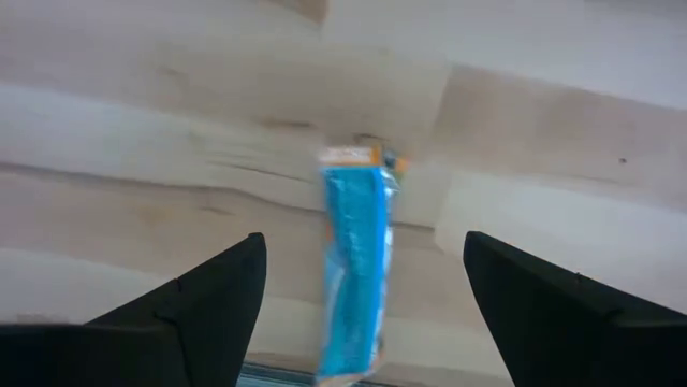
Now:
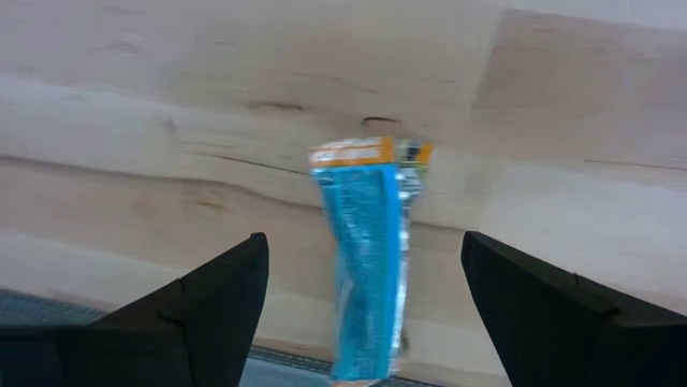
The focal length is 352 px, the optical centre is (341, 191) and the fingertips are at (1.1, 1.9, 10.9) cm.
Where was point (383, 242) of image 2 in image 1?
[373, 235]
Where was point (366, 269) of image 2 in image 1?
[358, 261]
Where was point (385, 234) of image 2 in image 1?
[375, 228]
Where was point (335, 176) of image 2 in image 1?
[338, 174]
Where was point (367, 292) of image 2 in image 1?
[357, 283]
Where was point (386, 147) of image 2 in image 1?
[376, 154]
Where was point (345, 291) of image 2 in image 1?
[336, 283]
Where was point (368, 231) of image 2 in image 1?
[361, 225]
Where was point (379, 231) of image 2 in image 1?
[370, 225]
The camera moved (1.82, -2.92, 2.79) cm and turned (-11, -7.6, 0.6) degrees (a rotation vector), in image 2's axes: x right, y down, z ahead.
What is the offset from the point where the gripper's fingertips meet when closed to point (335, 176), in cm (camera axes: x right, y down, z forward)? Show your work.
In image 1: (338, 174)
Lens distortion: small
Corrected for the turn = (338, 174) rotated by (11, 7.6, -0.6) degrees = (385, 104)
Disparity in y = 104 − 176 = -72 px
Pixels from centre = 104 − 191 = -87 px
Depth = (focal length × move down − pixels from centre × move ahead) ÷ disparity = (352 × (-2.92) − (-87) × 2.79) ÷ (-72) = (-1027.84 − (-242.73)) ÷ (-72) = -785.11 ÷ (-72) = 10.9 cm
Right of the camera = (x − centre x) × depth ÷ focal length = (335 − 341) × 10.9 ÷ 352 = -0.2 cm
Down from the camera = (y − centre y) × depth ÷ focal length = (176 − 191) × 10.9 ÷ 352 = -0.5 cm
Offset = (right, down, depth) − fingertips = (-0.2, -0.5, 10.9) − (1.1, 1.9, 10.9) = (-1.3, -2.4, 0.0) cm
If I closed now, would that point be between the fingertips? no
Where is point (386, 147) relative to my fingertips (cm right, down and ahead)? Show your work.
In image 1: (376, 154)
Lens distortion: small
Corrected for the turn = (376, 154) rotated by (11, 7.6, -0.6) degrees = (426, 81)
Disparity in y = 81 − 147 = -66 px
Pixels from centre = 81 − 191 = -110 px
Depth = (focal length × move down − pixels from centre × move ahead) ÷ disparity = (352 × (-2.92) − (-110) × 2.79) ÷ (-66) = (-1027.84 − (-306.9)) ÷ (-66) = -720.94 ÷ (-66) = 10.9 cm
Right of the camera = (x − centre x) × depth ÷ focal length = (386 − 341) × 10.9 ÷ 352 = 1.4 cm
Down from the camera = (y − centre y) × depth ÷ focal length = (147 − 191) × 10.9 ÷ 352 = -1.4 cm
Offset = (right, down, depth) − fingertips = (1.4, -1.4, 10.9) − (1.1, 1.9, 10.9) = (0.3, -3.3, 0.0) cm
If I closed now, would that point be between the fingertips? no
